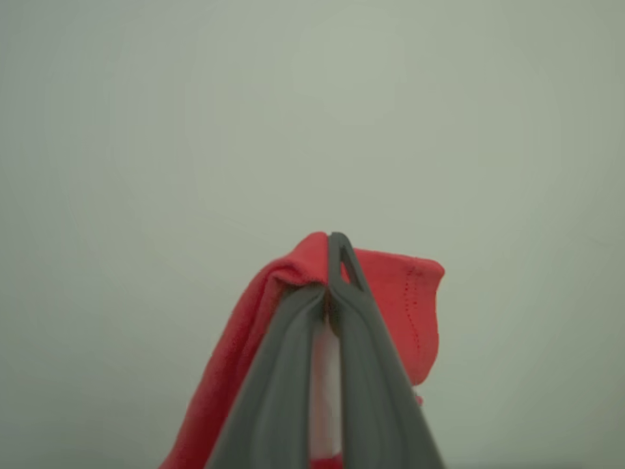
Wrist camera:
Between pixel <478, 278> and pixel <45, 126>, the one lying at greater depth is pixel <478, 278>.
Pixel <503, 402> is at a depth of 0.549 m.
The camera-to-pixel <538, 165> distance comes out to 0.479 m.
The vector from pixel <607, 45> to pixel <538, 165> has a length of 0.197 m.
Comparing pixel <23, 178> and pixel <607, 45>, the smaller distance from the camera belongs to pixel <23, 178>.
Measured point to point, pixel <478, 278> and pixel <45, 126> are 0.607 m apart.
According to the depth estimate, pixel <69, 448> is 0.456 m from the camera.
